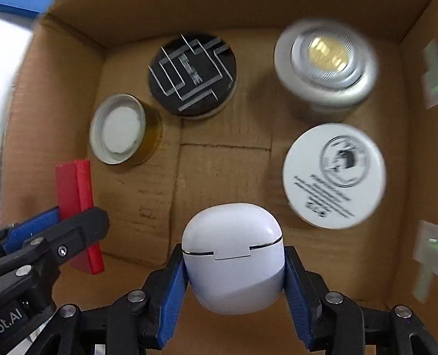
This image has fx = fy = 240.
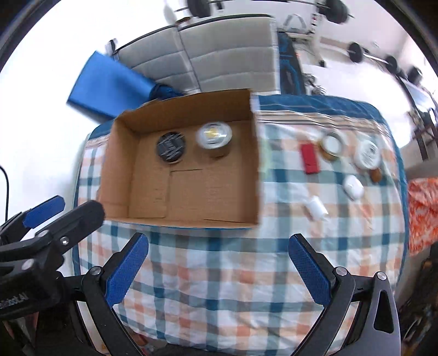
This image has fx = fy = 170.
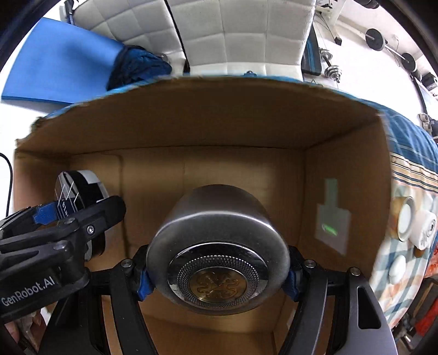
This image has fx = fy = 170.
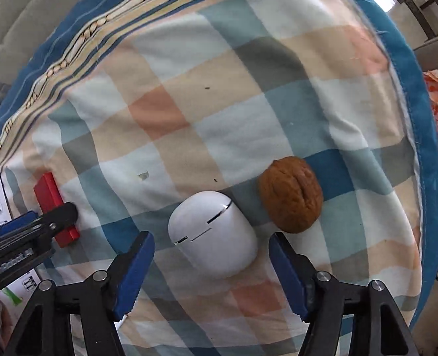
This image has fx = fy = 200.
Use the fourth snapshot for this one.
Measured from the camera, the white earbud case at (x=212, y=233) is 10.2 centimetres away.
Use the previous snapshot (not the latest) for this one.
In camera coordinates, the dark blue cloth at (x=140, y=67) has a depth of 43.6 centimetres.
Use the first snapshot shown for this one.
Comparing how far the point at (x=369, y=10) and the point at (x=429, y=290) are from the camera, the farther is the point at (x=369, y=10).
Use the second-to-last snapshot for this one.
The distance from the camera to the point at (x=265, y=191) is 15.1 centimetres.
